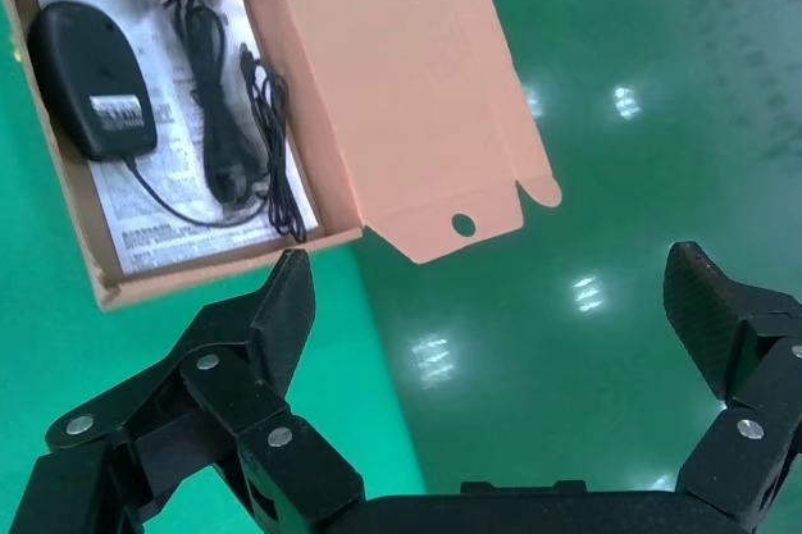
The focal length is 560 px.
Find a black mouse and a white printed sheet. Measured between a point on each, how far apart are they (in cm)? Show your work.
Black mouse: at (92, 78), depth ≈ 36.8 cm
White printed sheet: at (155, 233), depth ≈ 38.6 cm
Difference in the image plane ≈ 10.8 cm
Depth difference = 38.6 - 36.8 = 1.8 cm
Distance = √(difference in the image plane² + depth difference²) = √(10.8² + 1.8²) = 10.9 cm
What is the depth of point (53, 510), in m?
0.07
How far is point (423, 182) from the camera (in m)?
0.46
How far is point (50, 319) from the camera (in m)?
0.34
